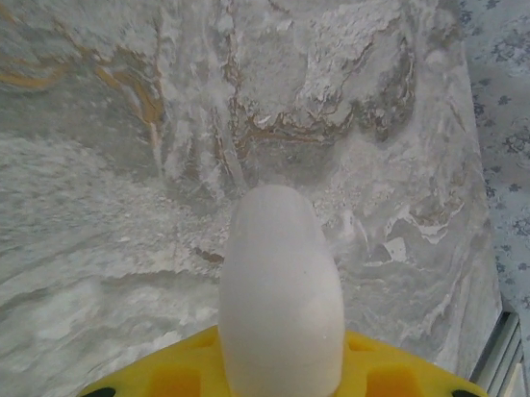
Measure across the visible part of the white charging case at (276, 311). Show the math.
True span ≈ 2.0 cm
Edges: (218, 311), (343, 311)
Span in pixels = 343 − 218 = 125 px
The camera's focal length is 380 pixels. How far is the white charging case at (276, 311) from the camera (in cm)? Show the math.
Distance = focal length × true span ÷ span in pixels = 380 × 2.0 ÷ 125 = 6.1 cm
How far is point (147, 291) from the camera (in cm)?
15.3
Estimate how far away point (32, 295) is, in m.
0.12
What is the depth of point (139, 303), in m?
0.15
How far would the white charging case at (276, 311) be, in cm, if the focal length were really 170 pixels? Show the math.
Distance = focal length × true span ÷ span in pixels = 170 × 2.0 ÷ 125 = 2.7 cm
